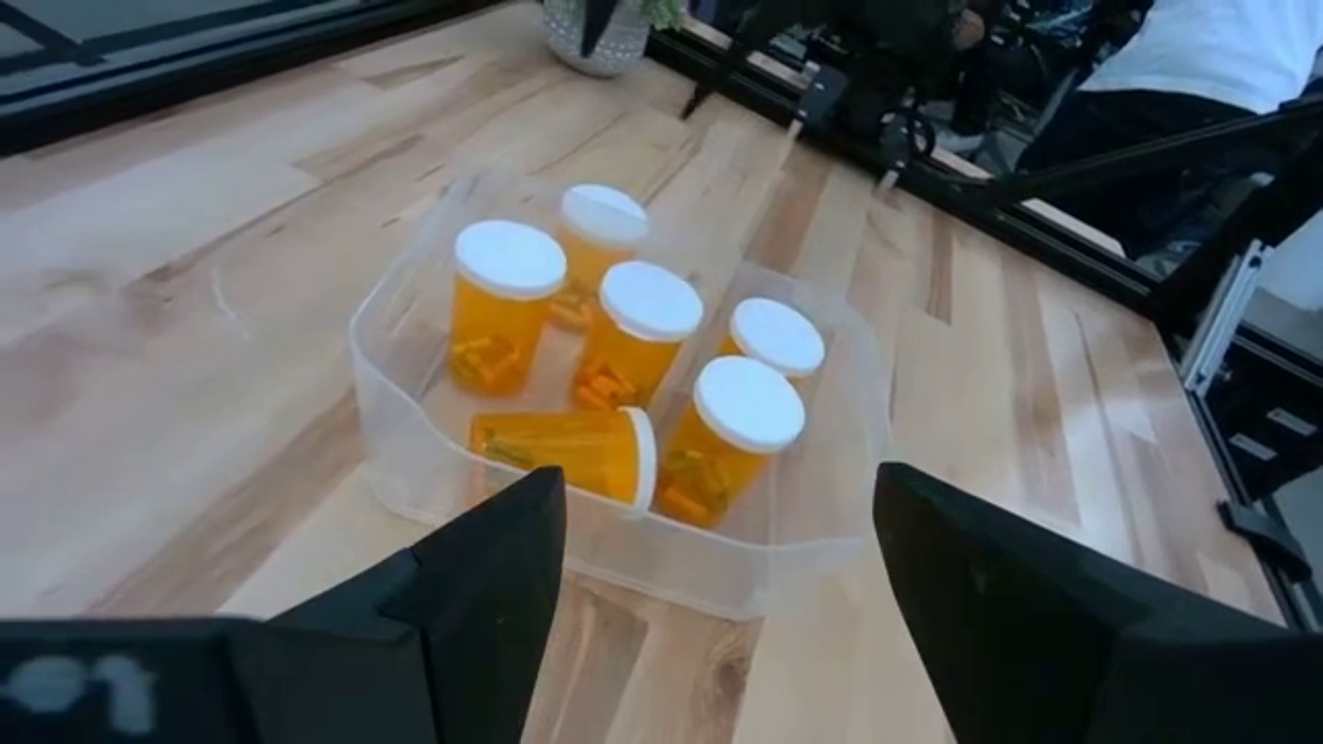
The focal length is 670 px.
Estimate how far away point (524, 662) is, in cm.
8.5
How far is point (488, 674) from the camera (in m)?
0.074
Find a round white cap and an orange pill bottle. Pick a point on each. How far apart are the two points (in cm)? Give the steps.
Round white cap: pixel (650, 298), depth ≈ 28.1 cm
Orange pill bottle: pixel (507, 255), depth ≈ 26.9 cm
Gap in the image plane ≈ 5.9 cm
Depth gap = 28.1 − 26.9 = 1.2 cm
Straight-line distance = √(gap in the image plane² + depth gap²) = √(5.9² + 1.2²) = 6.0 cm
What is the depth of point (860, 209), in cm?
60.4
